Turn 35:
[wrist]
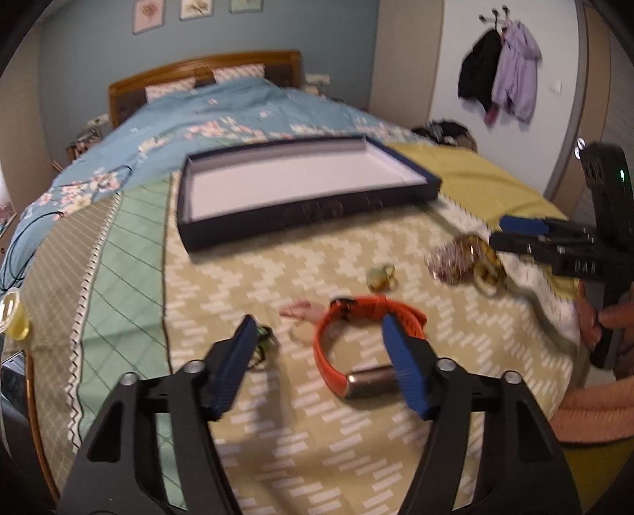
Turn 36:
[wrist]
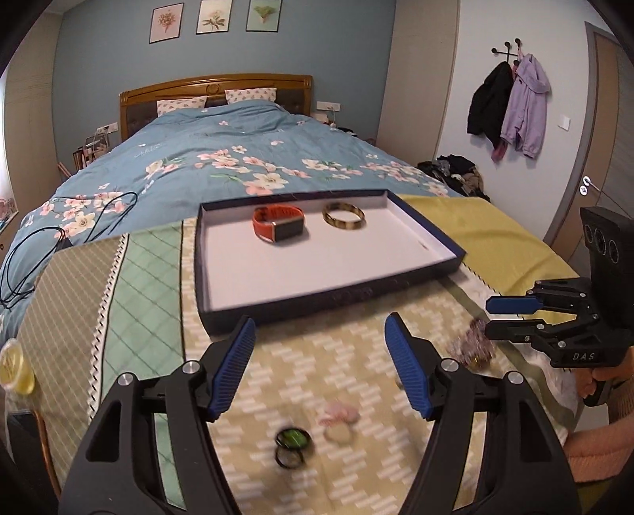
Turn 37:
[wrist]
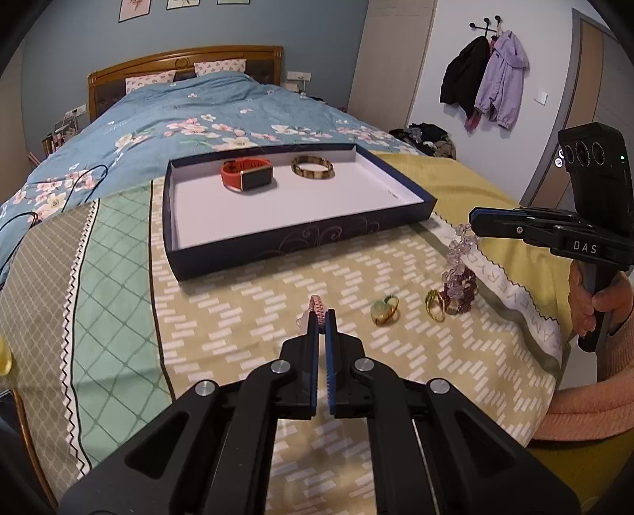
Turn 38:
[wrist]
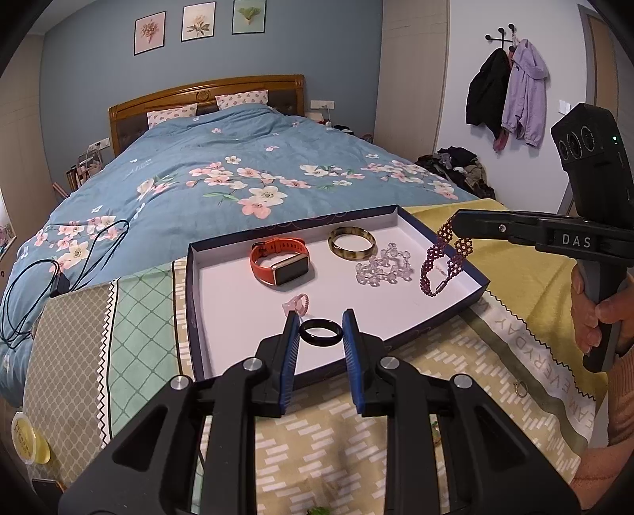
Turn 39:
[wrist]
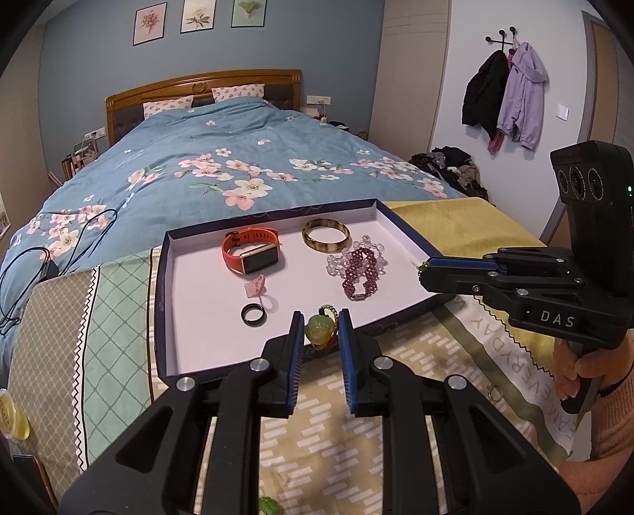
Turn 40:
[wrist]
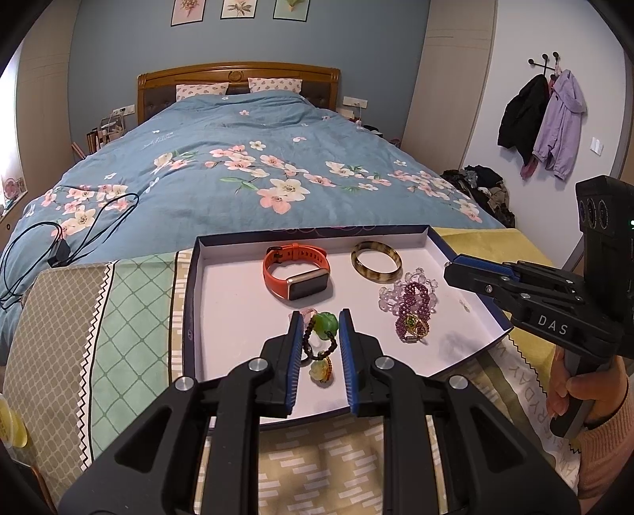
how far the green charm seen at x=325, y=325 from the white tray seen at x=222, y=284 14.4 centimeters.
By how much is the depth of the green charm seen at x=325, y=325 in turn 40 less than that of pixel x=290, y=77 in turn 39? 164.8 centimeters.
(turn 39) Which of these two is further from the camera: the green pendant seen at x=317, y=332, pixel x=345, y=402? Pixel x=345, y=402.
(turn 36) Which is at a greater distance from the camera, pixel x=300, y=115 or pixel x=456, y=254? Pixel x=300, y=115.
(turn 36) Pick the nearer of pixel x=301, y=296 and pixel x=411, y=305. Pixel x=301, y=296.
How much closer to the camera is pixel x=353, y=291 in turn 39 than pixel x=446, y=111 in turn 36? 134.8 centimeters.
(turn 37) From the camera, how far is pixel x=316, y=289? 18.9 centimeters.
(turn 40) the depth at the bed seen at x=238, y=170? 53.5 centimeters.
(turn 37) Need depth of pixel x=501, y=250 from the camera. 27.5 centimeters.
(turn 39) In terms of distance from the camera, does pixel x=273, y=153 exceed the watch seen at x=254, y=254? Yep.
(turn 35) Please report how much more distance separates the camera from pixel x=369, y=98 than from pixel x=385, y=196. 208.4 centimeters.
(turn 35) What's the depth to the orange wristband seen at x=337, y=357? 13.3 centimeters.
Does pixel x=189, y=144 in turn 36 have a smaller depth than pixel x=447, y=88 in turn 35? Yep.
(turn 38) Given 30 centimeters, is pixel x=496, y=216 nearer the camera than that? Yep.
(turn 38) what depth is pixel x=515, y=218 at 12.0 centimeters.
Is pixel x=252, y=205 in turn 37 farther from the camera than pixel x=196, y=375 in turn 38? Yep.
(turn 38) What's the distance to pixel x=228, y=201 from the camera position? 50.2 centimeters.
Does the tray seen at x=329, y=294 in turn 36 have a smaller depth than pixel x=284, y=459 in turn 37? Nope.
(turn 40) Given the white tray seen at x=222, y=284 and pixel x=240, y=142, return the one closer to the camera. The white tray seen at x=222, y=284.
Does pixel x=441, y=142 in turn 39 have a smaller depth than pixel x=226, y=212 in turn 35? Nope.
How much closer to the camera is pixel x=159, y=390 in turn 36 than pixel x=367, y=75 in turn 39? 197.2 centimeters.
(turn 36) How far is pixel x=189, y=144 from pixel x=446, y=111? 193.4 centimeters.
